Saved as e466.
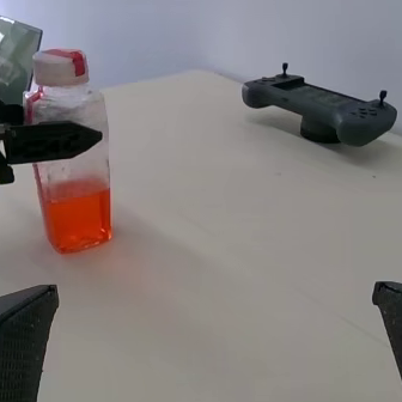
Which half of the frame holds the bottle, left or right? Left.
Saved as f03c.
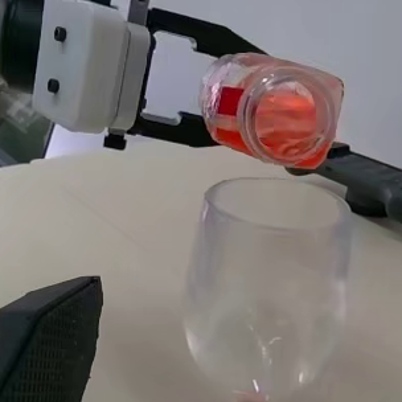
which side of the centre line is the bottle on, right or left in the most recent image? Right.
